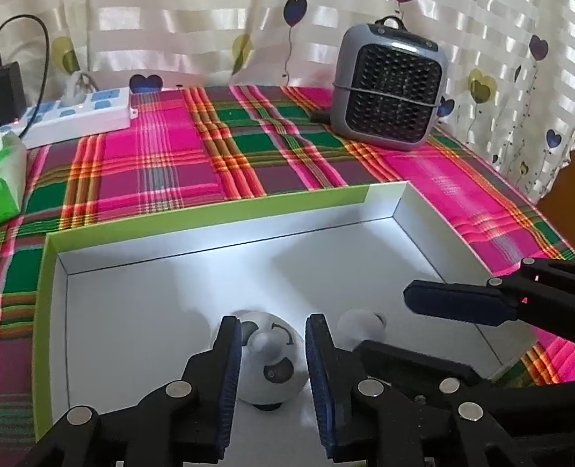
Prompt: Where in the image can you see a grey mini heater?
Response: (391, 96)

